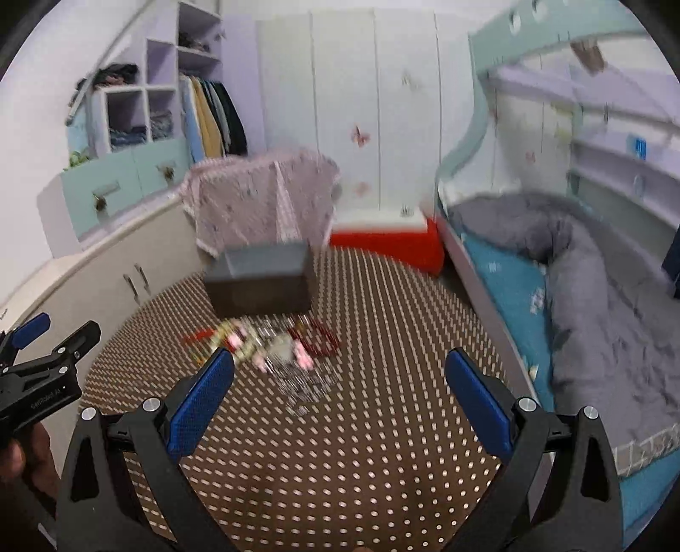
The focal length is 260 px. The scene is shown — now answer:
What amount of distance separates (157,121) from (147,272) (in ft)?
2.414

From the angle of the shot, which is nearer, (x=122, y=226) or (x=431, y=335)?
(x=431, y=335)

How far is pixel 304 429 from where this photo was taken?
0.656 ft

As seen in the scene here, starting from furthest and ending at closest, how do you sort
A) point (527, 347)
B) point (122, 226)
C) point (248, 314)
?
point (122, 226) → point (527, 347) → point (248, 314)

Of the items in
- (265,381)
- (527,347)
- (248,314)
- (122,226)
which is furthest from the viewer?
(122,226)

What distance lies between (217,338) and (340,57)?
1.689 m

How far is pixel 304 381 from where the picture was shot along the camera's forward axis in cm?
24.8

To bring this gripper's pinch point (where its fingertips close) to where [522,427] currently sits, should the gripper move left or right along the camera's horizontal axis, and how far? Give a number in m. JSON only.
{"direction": "right", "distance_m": 0.053}

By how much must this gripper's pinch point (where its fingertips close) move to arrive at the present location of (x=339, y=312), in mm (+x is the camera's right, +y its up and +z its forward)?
(0, -9, 211)

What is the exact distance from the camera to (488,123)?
1.275 m

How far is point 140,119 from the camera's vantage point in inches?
29.11

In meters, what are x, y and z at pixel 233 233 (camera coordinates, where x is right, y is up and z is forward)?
(-0.470, 0.196, 1.099)

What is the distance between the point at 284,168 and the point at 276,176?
6.1 cm

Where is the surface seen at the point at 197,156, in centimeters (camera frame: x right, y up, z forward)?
(-70.5, 60.2, 107.4)

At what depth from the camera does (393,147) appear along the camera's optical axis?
1.483 meters

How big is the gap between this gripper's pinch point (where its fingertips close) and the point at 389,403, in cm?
12.7

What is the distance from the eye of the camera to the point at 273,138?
1514mm

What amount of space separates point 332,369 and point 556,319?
0.642 m

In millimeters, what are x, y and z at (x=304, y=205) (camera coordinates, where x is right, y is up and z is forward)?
(-166, 346, 1236)

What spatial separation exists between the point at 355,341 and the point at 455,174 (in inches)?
61.88

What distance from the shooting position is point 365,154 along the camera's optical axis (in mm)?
1532

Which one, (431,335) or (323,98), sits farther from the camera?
(323,98)

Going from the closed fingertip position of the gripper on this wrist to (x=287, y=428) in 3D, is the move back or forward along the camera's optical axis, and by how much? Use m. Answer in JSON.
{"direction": "forward", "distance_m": 0.072}

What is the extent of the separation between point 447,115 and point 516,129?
0.511 meters

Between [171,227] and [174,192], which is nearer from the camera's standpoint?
[171,227]

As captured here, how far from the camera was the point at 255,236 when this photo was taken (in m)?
1.081

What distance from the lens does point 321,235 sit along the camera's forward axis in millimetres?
1409
